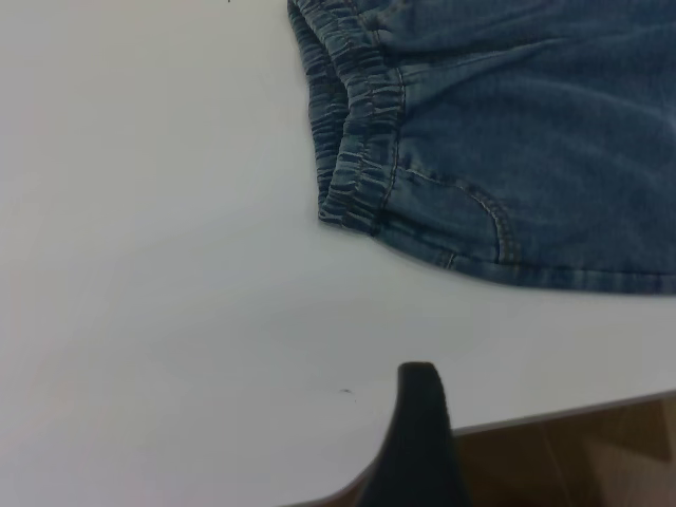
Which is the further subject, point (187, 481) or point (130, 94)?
point (130, 94)

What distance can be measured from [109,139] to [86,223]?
0.258 ft

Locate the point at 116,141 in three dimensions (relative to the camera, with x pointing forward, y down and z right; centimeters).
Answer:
(51.7, -9.5, -18.1)

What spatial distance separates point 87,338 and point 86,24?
1.026 feet

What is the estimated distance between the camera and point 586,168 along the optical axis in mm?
456

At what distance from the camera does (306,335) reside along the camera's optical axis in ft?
1.384

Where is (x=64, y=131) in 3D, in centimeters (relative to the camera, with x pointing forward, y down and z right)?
(52.5, -10.4, -22.5)

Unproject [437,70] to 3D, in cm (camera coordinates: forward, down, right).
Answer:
(48.5, -14.2, 6.9)

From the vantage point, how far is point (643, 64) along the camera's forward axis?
48.4 cm

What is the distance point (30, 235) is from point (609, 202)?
0.412 meters

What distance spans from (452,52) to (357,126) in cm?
10.0

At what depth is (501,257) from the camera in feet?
1.410

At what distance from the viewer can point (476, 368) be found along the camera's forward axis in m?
0.403

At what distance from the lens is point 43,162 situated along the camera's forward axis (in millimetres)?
511

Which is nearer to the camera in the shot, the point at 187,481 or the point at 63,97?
the point at 187,481

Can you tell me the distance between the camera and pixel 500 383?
0.397 m

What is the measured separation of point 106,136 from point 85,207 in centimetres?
6.8

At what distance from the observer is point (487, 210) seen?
1.453 ft

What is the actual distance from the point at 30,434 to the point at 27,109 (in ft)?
0.919

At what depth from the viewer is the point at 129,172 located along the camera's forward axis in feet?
1.641
